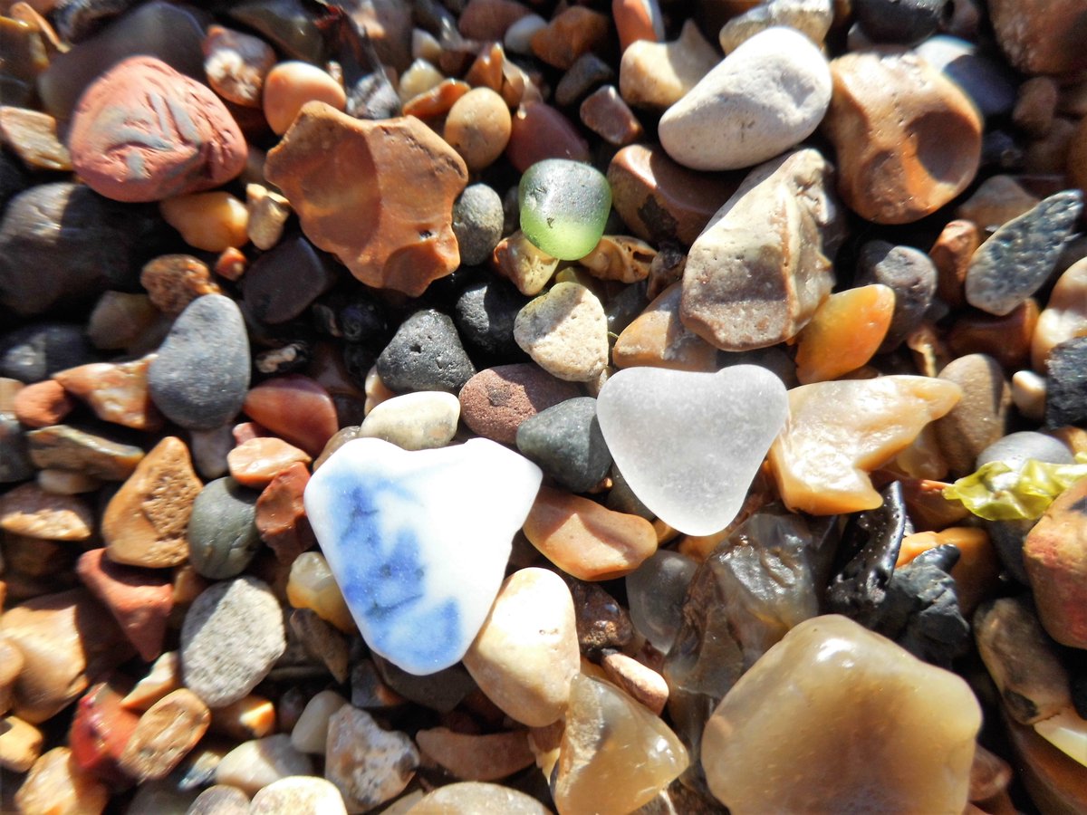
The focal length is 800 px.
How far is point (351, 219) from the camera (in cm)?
9.3
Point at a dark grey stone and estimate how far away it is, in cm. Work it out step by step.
Position in the image: (202, 365)
Edge pixels: (188, 428), (219, 294)
Span in the image = sqrt((219 - 188)^2 + (428 - 294)^2) = 138 px
Physical span ≈ 1.6 cm
Distance = focal length * physical span / span in the image = 800 * 1.6 / 138 = 9.3 cm
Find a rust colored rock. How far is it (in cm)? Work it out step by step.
Position in the image: (371, 194)
Edge pixels: (290, 129), (456, 265)
Span in the image = sqrt((456 - 290)^2 + (265 - 129)^2) = 215 px
Physical span ≈ 2.5 cm
Distance = focal length * physical span / span in the image = 800 * 2.5 / 215 = 9.3 cm
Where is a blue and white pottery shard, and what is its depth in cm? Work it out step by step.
Position in the image: (419, 541)
Edge pixels: (398, 665), (435, 450)
Span in the image = sqrt((435 - 398)^2 + (665 - 450)^2) = 218 px
Physical span ≈ 2.3 cm
Distance = focal length * physical span / span in the image = 800 * 2.3 / 218 = 8.4 cm
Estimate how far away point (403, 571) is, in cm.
8.5
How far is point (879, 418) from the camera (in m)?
0.09
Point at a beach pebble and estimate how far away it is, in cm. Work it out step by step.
Position in the image: (750, 103)
Edge pixels: (672, 156), (824, 58)
Span in the image = sqrt((824 - 672)^2 + (156 - 58)^2) = 181 px
Physical span ≈ 2.0 cm
Distance = focal length * physical span / span in the image = 800 * 2.0 / 181 = 8.8 cm
